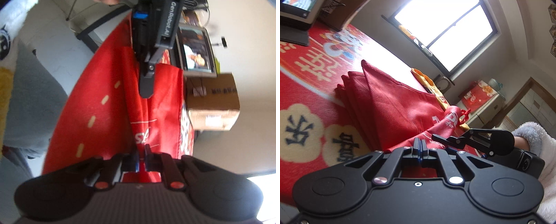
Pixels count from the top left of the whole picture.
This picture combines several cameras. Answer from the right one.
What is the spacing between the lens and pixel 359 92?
13.9 cm

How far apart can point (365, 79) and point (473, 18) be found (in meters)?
2.267

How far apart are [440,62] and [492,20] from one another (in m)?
1.376

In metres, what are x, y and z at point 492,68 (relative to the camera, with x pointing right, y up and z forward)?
(1.506, 0.878, 2.167)

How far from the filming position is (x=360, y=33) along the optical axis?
0.528 meters

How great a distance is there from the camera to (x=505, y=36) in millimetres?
1736

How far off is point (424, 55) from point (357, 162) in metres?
1.776

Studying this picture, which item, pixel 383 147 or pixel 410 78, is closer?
pixel 383 147

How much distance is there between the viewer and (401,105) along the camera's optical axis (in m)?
0.191

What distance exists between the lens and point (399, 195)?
48mm

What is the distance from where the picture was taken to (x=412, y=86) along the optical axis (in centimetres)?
48.9

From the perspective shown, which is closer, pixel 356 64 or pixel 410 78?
pixel 356 64

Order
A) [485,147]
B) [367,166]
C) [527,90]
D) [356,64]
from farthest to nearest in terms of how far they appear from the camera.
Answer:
[527,90] → [356,64] → [485,147] → [367,166]

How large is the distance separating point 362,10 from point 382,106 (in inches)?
58.42

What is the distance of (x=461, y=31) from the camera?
5.481 ft

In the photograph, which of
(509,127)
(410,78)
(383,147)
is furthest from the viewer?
(509,127)

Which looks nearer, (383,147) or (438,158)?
(438,158)

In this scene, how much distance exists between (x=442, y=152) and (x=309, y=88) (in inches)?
5.89

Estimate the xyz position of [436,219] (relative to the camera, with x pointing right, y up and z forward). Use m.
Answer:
(0.007, -0.040, 0.035)

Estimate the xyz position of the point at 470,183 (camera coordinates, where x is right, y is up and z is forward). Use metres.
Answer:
(0.026, -0.036, 0.054)

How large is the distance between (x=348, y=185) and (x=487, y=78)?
2.731 m

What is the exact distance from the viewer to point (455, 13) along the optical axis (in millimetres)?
1422

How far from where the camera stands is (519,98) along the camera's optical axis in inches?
79.69
